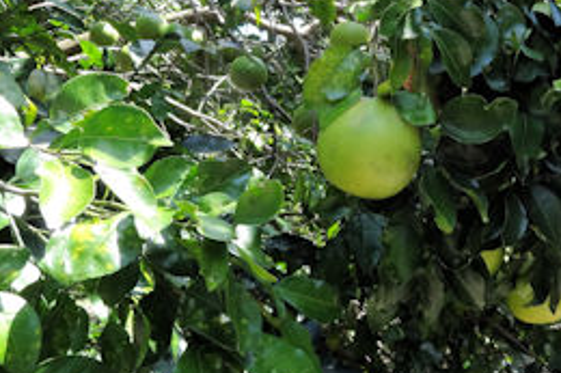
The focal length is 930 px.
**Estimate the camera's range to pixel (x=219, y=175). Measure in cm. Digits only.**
106.8

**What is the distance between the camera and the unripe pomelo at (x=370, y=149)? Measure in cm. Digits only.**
119.7

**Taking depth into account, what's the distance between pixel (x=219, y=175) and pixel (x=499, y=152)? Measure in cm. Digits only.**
43.4

